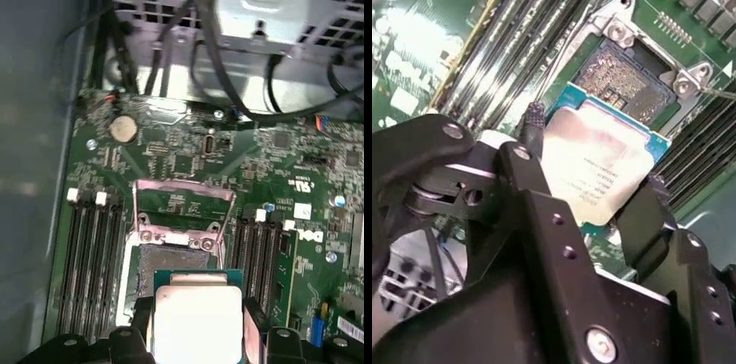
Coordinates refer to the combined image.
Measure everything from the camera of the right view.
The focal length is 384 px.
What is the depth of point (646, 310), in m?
0.09
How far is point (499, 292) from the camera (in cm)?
7.0
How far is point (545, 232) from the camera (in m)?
0.08
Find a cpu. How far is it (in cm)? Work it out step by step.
Location: (603, 165)
Endpoints: (544, 129), (635, 189)
Size in the image = sqrt((635 - 544)**2 + (189 - 129)**2) = 109 px
Real size ~ 4.2 cm
Depth = focal length * real size / size in the image = 384 * 4.2 / 109 = 14.8 cm
